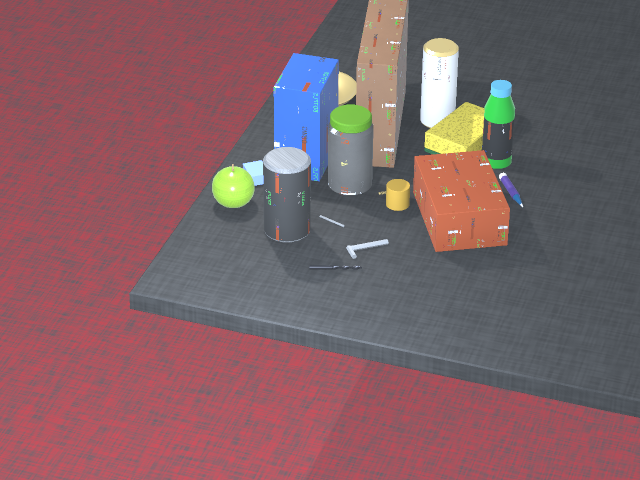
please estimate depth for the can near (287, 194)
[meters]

The camera is 2.8 m from the can near (287, 194).

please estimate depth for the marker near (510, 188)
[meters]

The camera is 3.0 m from the marker near (510, 188).

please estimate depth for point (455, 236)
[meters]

The camera is 2.8 m from point (455, 236).

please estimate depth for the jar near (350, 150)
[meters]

The camera is 2.9 m from the jar near (350, 150).

